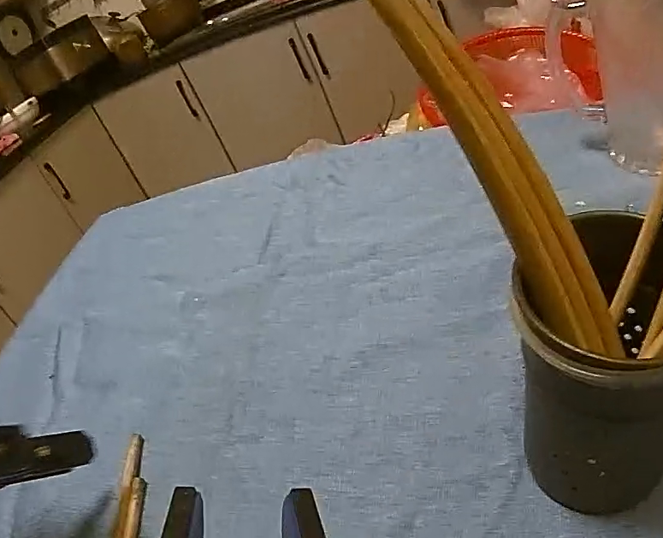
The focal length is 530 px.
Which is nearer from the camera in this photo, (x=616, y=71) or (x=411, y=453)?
(x=411, y=453)

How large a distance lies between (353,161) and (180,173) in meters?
1.304

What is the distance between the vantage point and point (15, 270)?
1148 millimetres

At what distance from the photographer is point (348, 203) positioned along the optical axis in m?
0.449

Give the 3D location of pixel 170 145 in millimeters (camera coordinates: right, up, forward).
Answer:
(-504, 414, 1622)

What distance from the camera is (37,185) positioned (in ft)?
4.170

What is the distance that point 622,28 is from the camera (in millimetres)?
312

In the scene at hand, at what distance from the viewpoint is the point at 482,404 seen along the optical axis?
0.251 meters

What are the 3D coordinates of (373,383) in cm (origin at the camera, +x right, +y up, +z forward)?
(2.4, -6.2, 28.3)

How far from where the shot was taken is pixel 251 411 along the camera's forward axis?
0.953 feet

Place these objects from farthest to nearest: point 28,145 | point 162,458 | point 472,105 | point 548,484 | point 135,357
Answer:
point 28,145, point 135,357, point 162,458, point 548,484, point 472,105

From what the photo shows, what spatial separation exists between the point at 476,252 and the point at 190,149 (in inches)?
56.64

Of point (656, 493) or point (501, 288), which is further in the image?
point (501, 288)

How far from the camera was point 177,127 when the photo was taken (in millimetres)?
1578

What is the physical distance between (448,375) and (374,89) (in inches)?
50.82

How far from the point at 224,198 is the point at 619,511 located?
463 millimetres

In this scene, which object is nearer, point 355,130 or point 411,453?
point 411,453

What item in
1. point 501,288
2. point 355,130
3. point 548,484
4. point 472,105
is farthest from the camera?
point 355,130

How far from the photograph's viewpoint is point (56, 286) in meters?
0.514

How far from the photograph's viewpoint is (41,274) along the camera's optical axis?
1.231m

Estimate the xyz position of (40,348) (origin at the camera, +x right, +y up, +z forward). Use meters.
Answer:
(-0.265, -0.067, 0.424)

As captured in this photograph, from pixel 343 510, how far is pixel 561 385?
0.126m

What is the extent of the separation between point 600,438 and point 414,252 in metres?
0.224
